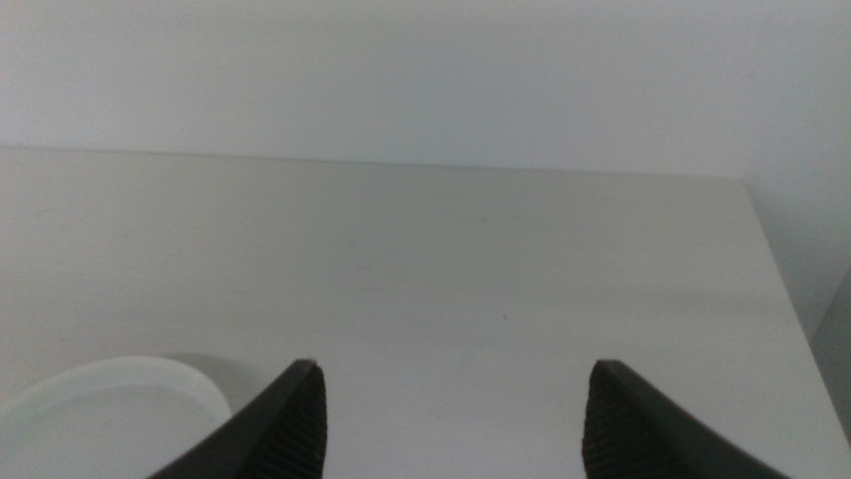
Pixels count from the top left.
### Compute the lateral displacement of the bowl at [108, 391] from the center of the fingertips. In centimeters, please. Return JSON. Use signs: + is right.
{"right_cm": -23.8}

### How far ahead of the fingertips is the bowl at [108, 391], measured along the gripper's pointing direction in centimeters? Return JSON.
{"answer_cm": 27.2}

